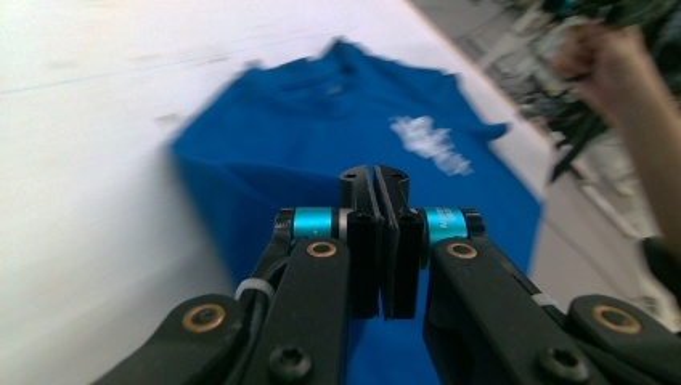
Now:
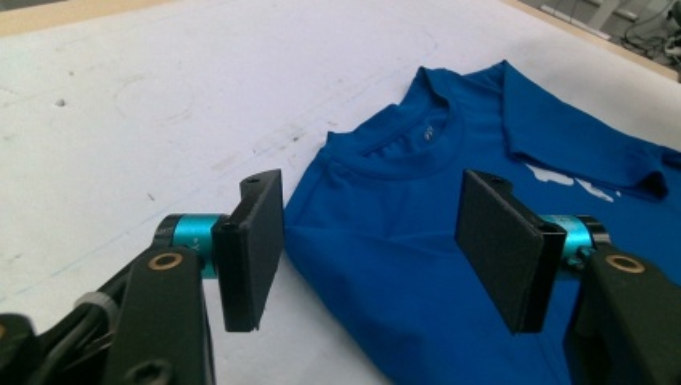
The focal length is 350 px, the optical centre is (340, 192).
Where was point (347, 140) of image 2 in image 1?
[266, 76]
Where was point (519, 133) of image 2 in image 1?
[403, 111]
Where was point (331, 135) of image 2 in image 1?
[253, 69]
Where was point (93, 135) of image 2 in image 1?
out of view
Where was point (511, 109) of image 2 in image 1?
[401, 92]
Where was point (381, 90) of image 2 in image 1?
[301, 45]
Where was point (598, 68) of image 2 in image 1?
[469, 85]
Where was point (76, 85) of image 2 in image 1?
out of view
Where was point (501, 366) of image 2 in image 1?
hidden
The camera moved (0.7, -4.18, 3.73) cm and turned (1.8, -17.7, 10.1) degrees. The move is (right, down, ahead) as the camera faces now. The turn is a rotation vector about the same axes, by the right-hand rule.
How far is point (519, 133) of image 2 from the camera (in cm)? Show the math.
Match in image 1: (403, 111)
Lens distortion: small
With the camera's turn undone = (403, 111) rotated by (-1.8, 17.7, -10.1) degrees = (507, 94)
Parallax in y = 94 - 133 = -39 px
Pixels from centre = 94 - 192 = -98 px
Depth = (focal length × move down - pixels from centre × move ahead) / parallax = (350 × (-4.18) - (-98) × 3.73) / (-39) = (-1463 - (-365.54)) / (-39) = -1097.46 / (-39) = 28.1 cm
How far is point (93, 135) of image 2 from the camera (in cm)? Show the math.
Match in image 1: out of view, so can't triangulate
Depth by eye ≈ 20.9 cm
